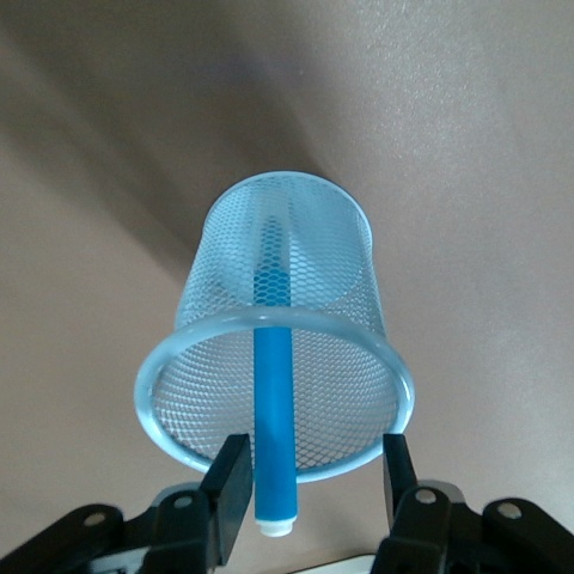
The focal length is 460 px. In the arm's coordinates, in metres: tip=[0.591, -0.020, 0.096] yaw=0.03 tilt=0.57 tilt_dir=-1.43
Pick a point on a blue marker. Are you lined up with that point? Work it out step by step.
Blue marker: pixel (273, 395)
Going straight down, the gripper lands at: (310, 338)
Offset right in the image ≈ -0.013 m
Offset up in the image ≈ 0.017 m, ignoring height (the point only appears below the landing spot because of the viewpoint)
Image right, in the arm's axes = (cos(yaw), sin(yaw)) = (cos(0.03), sin(0.03)) = (1.000, 0.030)
Image up, in the arm's axes = (-sin(yaw), cos(yaw)) = (-0.030, 1.000)
Move = offset right · image right + offset up · image up = -0.013 · (1.000, 0.030) + 0.017 · (-0.030, 1.000) = (-0.014, 0.017) m
New position = tip + move = (0.591, -0.020) + (-0.014, 0.017) = (0.577, -0.003) m
Length of the move = √((-0.014)² + 0.017²) = 0.022 m
Lined up (within 0.02 m)? 0.022 ≥ 0.02, so no
